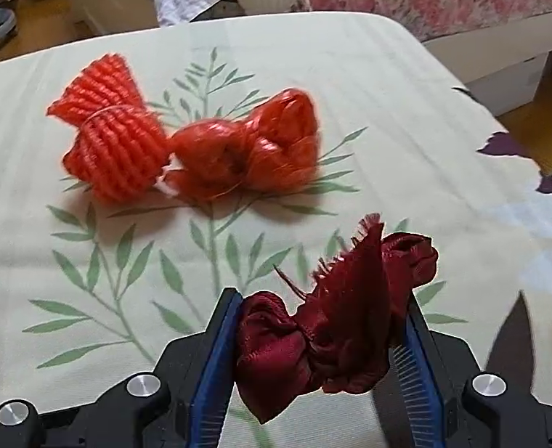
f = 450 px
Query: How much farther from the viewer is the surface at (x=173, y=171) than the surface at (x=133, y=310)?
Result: It's 3.9 cm deeper.
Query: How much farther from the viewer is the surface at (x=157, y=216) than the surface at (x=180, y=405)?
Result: It's 13.5 cm deeper.
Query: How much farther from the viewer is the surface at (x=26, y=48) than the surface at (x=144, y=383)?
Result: It's 172.8 cm deeper.
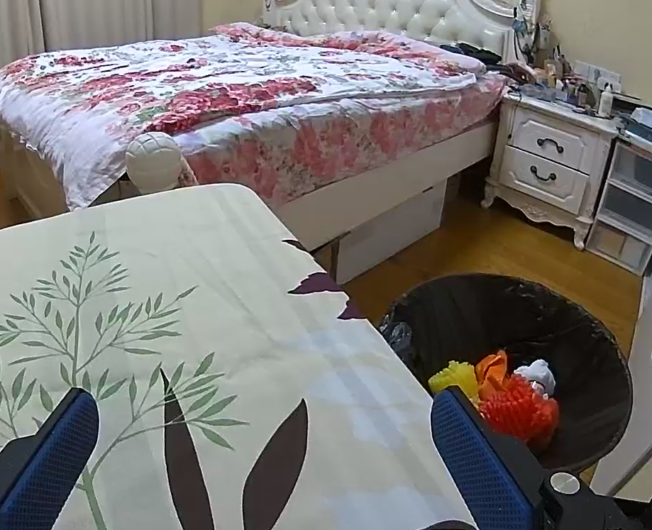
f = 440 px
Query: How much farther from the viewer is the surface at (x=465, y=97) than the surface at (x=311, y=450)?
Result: It's 122.9 cm deeper.
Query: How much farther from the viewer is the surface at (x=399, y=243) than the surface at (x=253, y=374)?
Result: It's 131.3 cm deeper.
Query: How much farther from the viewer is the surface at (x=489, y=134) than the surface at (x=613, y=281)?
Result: It's 24.0 cm deeper.
